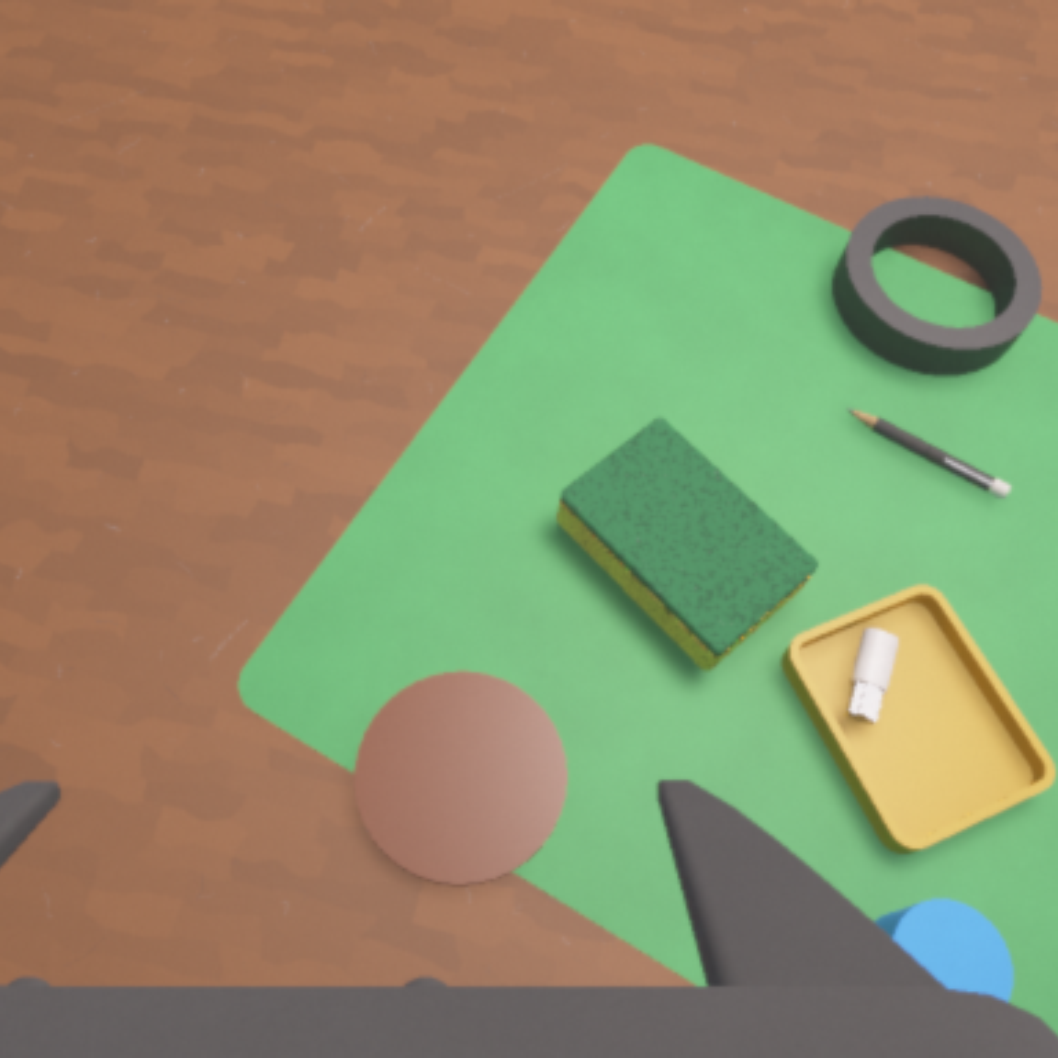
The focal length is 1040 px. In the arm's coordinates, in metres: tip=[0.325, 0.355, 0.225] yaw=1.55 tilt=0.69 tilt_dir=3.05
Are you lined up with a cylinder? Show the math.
Cylinder: at (954, 946)
Spot straight below the gripper: (419, 949)
Offset right in the image: about 0.198 m
Offset up in the image: about 0.000 m
Image right, in the arm's axes = (cos(yaw), sin(yaw)) = (cos(1.55), sin(1.55)) = (0.021, 1.000)
Image up, in the arm's axes = (-sin(yaw), cos(yaw)) = (-1.000, 0.021)
Move = offset right * image right + offset up * image up = 0.198 * (0.021, 1.000) + 0.000 * (-1.000, 0.021) = (0.004, 0.198) m
Goal = tip + move = (0.325, 0.355) + (0.004, 0.198) = (0.329, 0.553) m
Length of the move = sqrt(0.004^2 + 0.198^2) = 0.198 m
Lined up (within 0.02 m)? 0.198 >= 0.02, so no
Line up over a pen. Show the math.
Pen: at (932, 455)
Spot straight below the gripper: (419, 949)
Offset right in the image: about 0.245 m
Offset up in the image: about 0.229 m
Image right, in the arm's axes = (cos(yaw), sin(yaw)) = (cos(1.55), sin(1.55)) = (0.021, 1.000)
Image up, in the arm's axes = (-sin(yaw), cos(yaw)) = (-1.000, 0.021)
Move = offset right * image right + offset up * image up = 0.245 * (0.021, 1.000) + 0.229 * (-1.000, 0.021) = (-0.224, 0.250) m
Goal = tip + move = (0.325, 0.355) + (-0.224, 0.250) = (0.101, 0.605) m
Length of the move = sqrt((-0.224)^2 + 0.250^2) = 0.336 m
Lined up to begin with (within 0.02 m)? 0.336 >= 0.02, so no
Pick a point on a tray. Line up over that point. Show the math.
Tray: at (924, 723)
Spot straight below the gripper: (419, 949)
Offset right in the image: about 0.218 m
Offset up in the image: about 0.095 m
Image right, in the arm's axes = (cos(yaw), sin(yaw)) = (cos(1.55), sin(1.55)) = (0.021, 1.000)
Image up, in the arm's axes = (-sin(yaw), cos(yaw)) = (-1.000, 0.021)
Move = offset right * image right + offset up * image up = 0.218 * (0.021, 1.000) + 0.095 * (-1.000, 0.021) = (-0.090, 0.220) m
Goal = tip + move = (0.325, 0.355) + (-0.090, 0.220) = (0.235, 0.575) m
Length of the move = sqrt((-0.090)^2 + 0.220^2) = 0.238 m
Lined up to begin with (within 0.02 m)? 0.238 >= 0.02, so no
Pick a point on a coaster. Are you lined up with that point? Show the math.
Coaster: at (461, 778)
Spot straight below the gripper: (419, 949)
Offset right in the image: about 0.015 m
Offset up in the image: about 0.067 m
Image right, in the arm's axes = (cos(yaw), sin(yaw)) = (cos(1.55), sin(1.55)) = (0.021, 1.000)
Image up, in the arm's axes = (-sin(yaw), cos(yaw)) = (-1.000, 0.021)
Move = offset right * image right + offset up * image up = 0.015 * (0.021, 1.000) + 0.067 * (-1.000, 0.021) = (-0.067, 0.016) m
Goal = tip + move = (0.325, 0.355) + (-0.067, 0.016) = (0.258, 0.371) m
Length of the move = sqrt((-0.067)^2 + 0.016^2) = 0.069 m
Lined up (within 0.02 m)? 0.069 >= 0.02, so no
